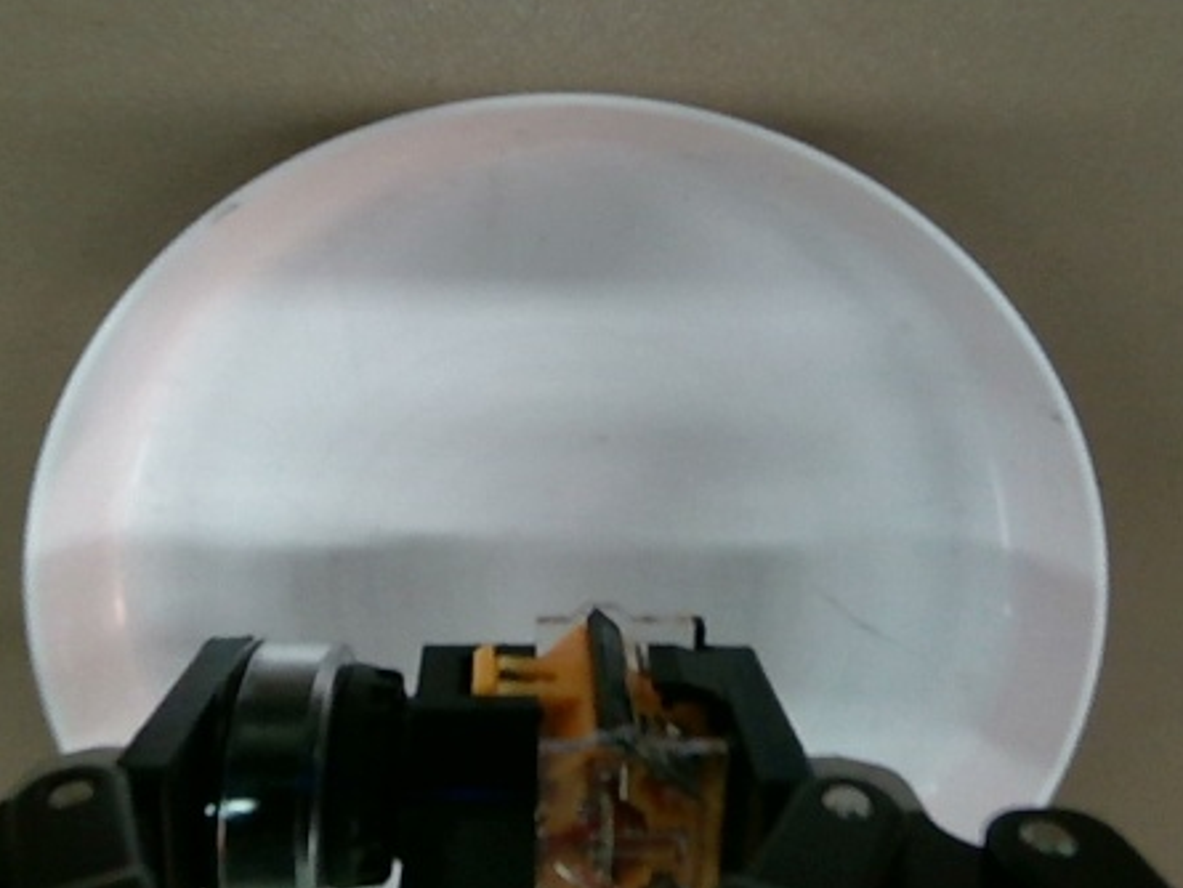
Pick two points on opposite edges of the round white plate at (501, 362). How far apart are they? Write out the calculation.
True span ≈ 16.8 cm
Edges: (65, 394), (1096, 497)
Span in the image = √((1096 − 65)² + (497 − 394)²) = 1036 px
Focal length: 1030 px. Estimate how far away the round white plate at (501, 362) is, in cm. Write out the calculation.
Distance = focal length × true span ÷ span in the image = 1030 × 16.8 ÷ 1036 = 16.7 cm
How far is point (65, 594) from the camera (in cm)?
17.9
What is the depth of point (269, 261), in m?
0.174
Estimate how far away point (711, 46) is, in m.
0.170
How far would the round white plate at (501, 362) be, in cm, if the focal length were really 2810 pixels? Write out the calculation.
Distance = focal length × true span ÷ span in the image = 2810 × 16.8 ÷ 1036 = 45.6 cm
